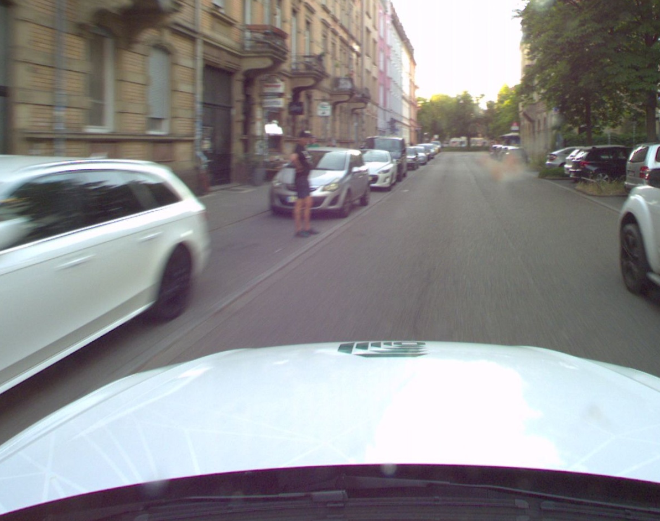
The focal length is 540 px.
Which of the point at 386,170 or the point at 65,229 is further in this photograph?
the point at 386,170

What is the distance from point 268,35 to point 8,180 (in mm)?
15940

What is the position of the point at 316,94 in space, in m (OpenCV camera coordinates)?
(-0.69, -8.40, 26.80)

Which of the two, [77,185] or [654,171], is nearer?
[77,185]

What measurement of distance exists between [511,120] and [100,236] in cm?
7892

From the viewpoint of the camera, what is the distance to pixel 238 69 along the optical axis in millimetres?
17073

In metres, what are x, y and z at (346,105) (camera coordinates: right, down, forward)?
(1.11, -9.94, 34.04)

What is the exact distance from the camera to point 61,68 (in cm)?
948

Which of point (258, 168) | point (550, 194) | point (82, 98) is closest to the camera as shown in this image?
point (82, 98)

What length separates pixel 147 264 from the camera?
4462 millimetres

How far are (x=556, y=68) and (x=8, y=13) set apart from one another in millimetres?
19475

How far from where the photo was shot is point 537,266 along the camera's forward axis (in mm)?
6792

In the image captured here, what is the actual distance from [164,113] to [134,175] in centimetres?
964

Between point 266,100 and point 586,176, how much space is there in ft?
38.9

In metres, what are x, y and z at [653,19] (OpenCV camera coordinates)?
(11.07, -7.96, 16.24)

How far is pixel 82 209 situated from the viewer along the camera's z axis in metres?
3.81

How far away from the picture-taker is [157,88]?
42.7ft

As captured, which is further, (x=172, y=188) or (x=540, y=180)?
(x=540, y=180)

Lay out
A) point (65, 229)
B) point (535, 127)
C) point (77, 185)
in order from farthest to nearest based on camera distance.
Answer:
point (535, 127), point (77, 185), point (65, 229)

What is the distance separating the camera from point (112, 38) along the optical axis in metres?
10.9

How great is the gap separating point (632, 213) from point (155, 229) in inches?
187

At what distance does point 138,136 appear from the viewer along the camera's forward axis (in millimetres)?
12073

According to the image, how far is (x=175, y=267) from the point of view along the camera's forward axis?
5008 millimetres
